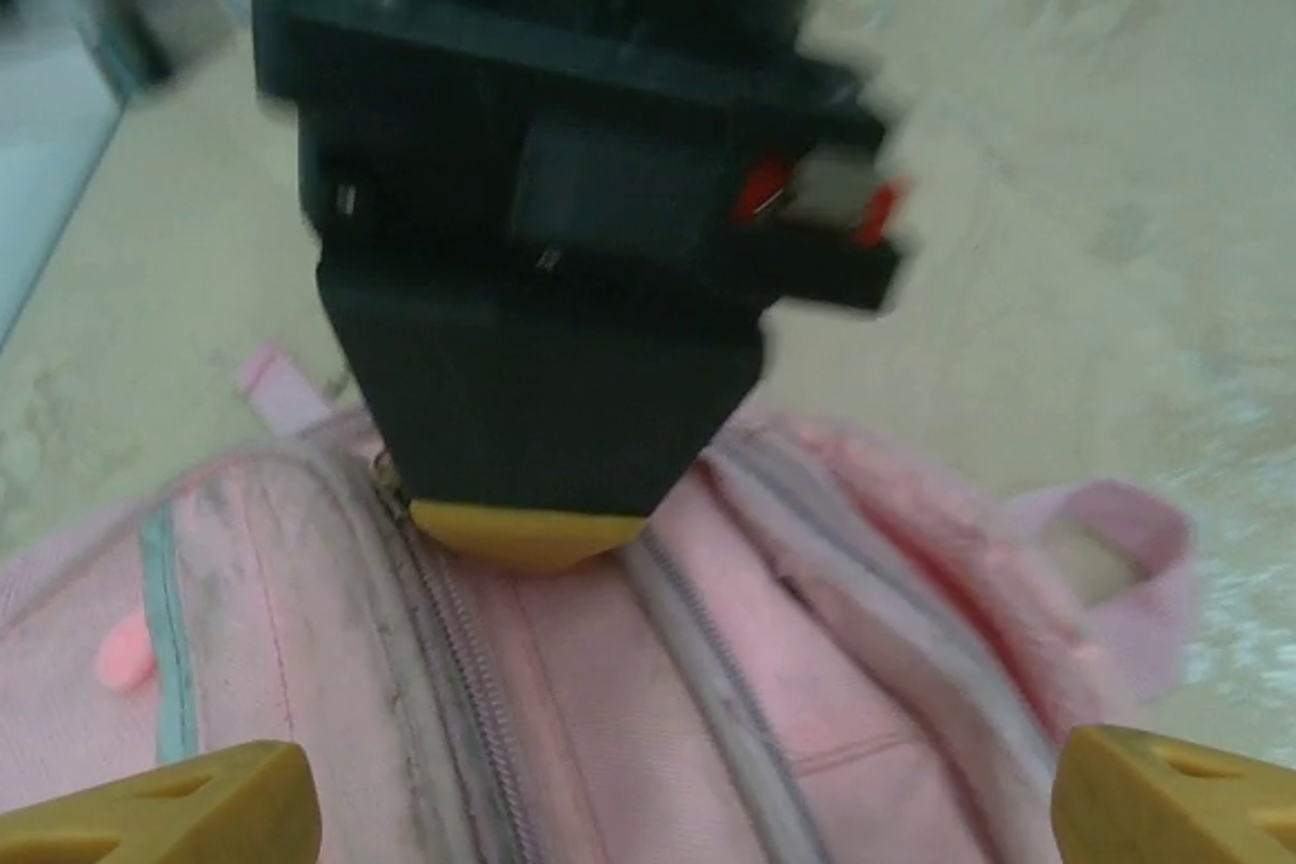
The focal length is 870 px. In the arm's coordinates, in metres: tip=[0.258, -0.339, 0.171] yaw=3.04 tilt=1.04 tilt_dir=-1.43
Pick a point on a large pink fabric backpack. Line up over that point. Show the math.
Large pink fabric backpack: at (739, 754)
Going straight down, the gripper lands at: (815, 840)
Gap right in the picture ≈ -0.012 m
Gap up in the picture ≈ 0.015 m
Picture right, in the arm's axes = (cos(yaw), sin(yaw)) = (cos(3.04), sin(3.04)) = (-0.995, 0.101)
Picture up, in the arm's axes = (-sin(yaw), cos(yaw)) = (-0.101, -0.995)
Move = gap right * picture right + gap up * picture up = -0.012 * (-0.995, 0.101) + 0.015 * (-0.101, -0.995) = (0.010, -0.016) m
Target = tip + move = (0.258, -0.339) + (0.010, -0.016) = (0.268, -0.355) m
Distance to move = sqrt(0.010^2 + (-0.016)^2) = 0.019 m
Already lined up (within 0.02 m)? 0.019 < 0.02, so yes
